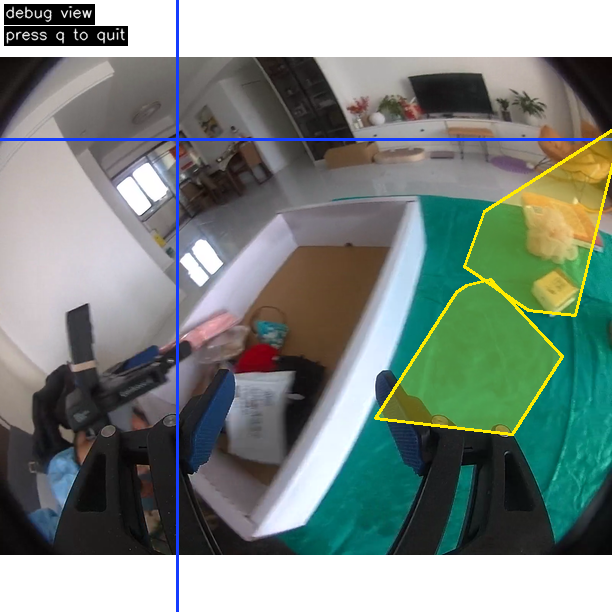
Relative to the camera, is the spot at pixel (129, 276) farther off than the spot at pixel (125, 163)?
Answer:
no
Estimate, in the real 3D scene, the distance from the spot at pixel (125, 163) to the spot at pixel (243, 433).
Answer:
553.7cm
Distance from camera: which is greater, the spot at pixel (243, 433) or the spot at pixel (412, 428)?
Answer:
the spot at pixel (243, 433)
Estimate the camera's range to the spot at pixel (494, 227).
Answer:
32.5cm
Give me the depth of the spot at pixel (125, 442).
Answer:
6.2cm
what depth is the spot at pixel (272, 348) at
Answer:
35.0cm
